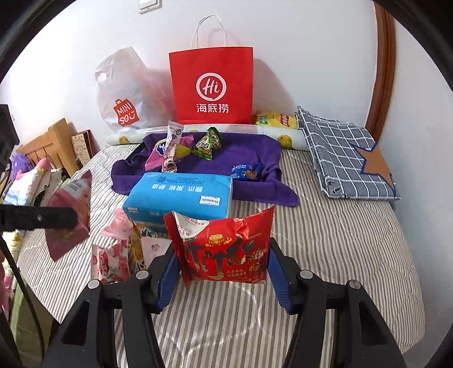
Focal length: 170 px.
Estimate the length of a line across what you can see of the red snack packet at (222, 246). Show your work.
Physical size: about 5.4 cm
Edge pixels: (175, 250), (269, 244)
Apparent size = sqrt((269 - 175)^2 + (250 - 244)^2) = 94 px
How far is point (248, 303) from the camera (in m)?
0.18
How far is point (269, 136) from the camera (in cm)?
42.5
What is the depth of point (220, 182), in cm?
25.4
